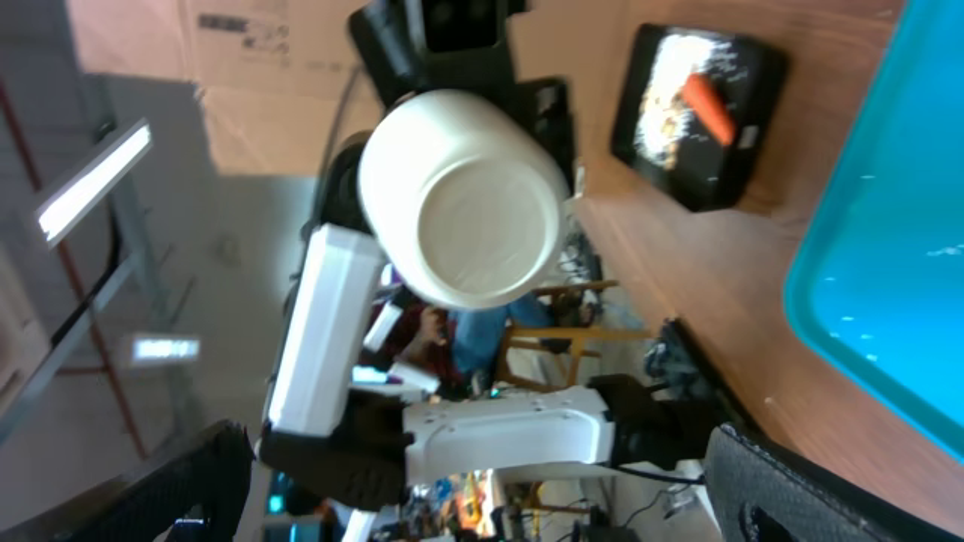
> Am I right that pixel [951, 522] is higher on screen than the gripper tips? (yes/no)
No
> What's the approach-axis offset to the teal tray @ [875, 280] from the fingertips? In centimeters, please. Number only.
27.5
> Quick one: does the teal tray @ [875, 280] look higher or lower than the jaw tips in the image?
Higher
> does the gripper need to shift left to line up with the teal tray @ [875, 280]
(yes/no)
No
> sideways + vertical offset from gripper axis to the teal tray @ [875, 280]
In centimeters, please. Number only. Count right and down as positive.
(31.2, 9.6)
